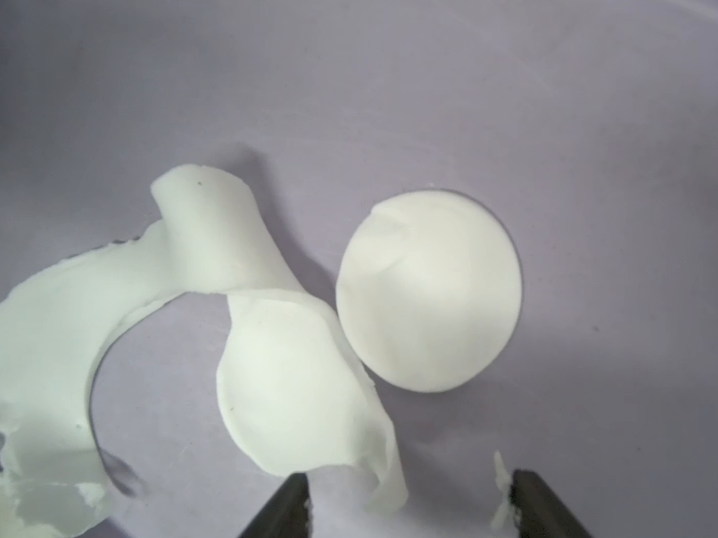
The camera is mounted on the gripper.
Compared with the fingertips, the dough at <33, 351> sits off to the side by 16.7 cm to the left.
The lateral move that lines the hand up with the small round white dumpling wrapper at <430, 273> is 0.8 cm to the right.
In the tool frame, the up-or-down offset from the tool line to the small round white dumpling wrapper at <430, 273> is 4.1 cm up.
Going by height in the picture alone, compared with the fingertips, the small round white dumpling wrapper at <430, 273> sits higher.
